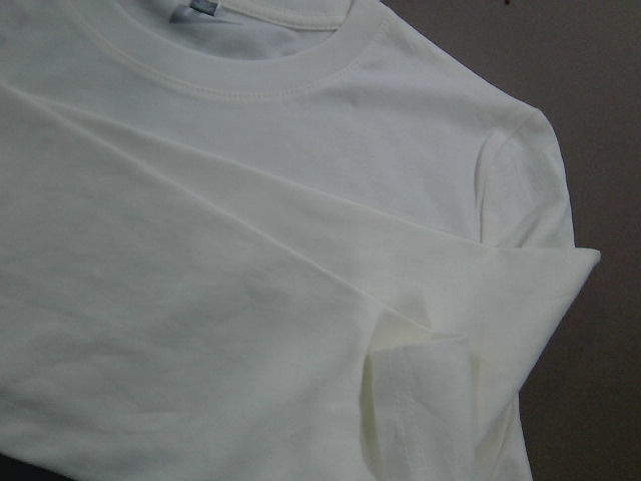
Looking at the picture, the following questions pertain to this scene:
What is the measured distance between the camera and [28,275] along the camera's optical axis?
0.20m

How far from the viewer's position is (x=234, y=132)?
0.25 meters

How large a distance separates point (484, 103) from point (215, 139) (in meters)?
0.17

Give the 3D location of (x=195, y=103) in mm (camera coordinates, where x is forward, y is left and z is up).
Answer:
(246, 67, 72)

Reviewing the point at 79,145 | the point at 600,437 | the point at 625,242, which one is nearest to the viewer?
the point at 79,145

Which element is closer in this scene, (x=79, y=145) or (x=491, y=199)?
(x=79, y=145)

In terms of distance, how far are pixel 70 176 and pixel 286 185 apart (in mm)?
105

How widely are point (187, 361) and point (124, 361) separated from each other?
2.7 cm

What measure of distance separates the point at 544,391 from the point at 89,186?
0.26m

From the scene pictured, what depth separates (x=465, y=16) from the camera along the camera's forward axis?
12.32 inches

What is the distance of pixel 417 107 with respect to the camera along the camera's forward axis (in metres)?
0.28

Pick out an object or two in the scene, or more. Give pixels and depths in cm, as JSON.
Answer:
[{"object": "tucked sleeve", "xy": [431, 391], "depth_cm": 24.3}]

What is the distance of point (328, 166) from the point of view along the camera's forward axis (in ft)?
0.85

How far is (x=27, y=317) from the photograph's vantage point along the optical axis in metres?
0.20

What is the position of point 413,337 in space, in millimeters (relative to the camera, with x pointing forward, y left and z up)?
(248, -49, -52)

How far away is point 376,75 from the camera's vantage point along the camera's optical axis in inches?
11.10

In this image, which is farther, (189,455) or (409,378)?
(409,378)

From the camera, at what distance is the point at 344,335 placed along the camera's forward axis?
0.24 m
